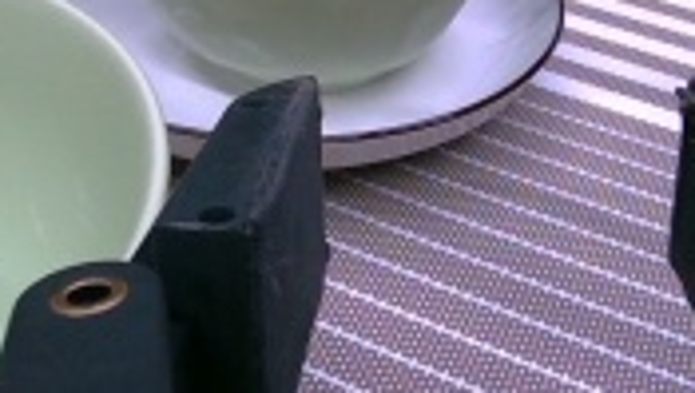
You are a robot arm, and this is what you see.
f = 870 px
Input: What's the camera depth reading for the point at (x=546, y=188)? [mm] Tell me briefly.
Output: 253 millimetres from the camera.
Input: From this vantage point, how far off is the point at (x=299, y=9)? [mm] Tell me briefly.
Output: Roughly 219 millimetres from the viewpoint.
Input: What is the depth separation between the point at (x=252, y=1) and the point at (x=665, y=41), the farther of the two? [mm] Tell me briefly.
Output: The point at (x=665, y=41) sits 101 millimetres further back.
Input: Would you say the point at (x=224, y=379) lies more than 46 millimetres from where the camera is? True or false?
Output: True.
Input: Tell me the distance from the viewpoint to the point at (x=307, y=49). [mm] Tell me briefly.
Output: About 232 millimetres.
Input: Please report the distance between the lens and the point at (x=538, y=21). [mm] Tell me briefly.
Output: Approximately 275 millimetres.
